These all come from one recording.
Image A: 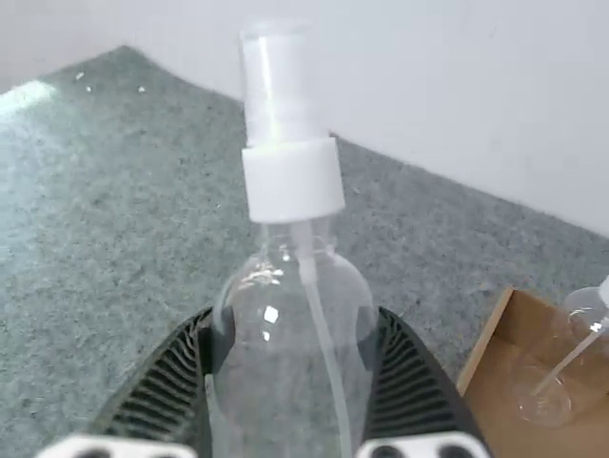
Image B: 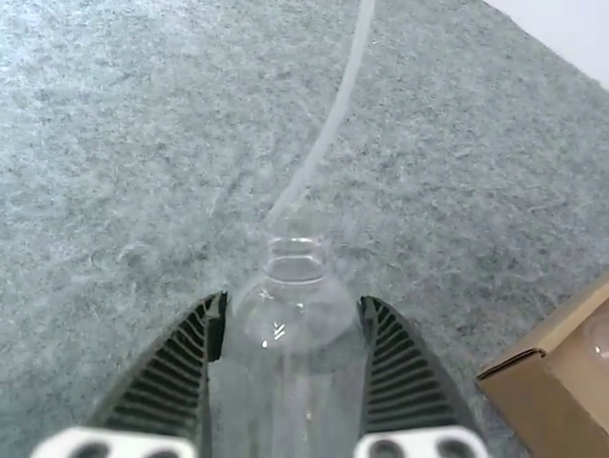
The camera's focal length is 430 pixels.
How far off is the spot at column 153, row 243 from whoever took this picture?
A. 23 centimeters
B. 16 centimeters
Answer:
A
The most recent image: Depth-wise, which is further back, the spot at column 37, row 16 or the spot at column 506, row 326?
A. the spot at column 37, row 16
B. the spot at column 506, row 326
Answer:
A
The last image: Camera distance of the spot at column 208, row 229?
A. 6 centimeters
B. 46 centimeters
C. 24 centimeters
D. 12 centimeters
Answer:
C
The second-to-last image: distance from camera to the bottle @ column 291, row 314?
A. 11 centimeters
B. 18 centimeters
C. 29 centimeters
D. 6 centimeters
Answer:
A
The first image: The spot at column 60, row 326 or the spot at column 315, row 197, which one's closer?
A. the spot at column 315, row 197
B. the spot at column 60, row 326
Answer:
A
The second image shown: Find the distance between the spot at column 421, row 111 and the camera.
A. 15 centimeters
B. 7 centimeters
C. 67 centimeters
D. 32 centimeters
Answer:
D
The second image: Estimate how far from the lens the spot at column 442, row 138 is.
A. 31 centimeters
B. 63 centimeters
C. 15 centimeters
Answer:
A
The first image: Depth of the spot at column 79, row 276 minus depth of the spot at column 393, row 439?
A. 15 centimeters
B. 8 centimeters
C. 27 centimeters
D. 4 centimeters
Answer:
C
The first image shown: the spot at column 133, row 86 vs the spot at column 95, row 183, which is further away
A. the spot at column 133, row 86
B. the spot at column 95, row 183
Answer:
A
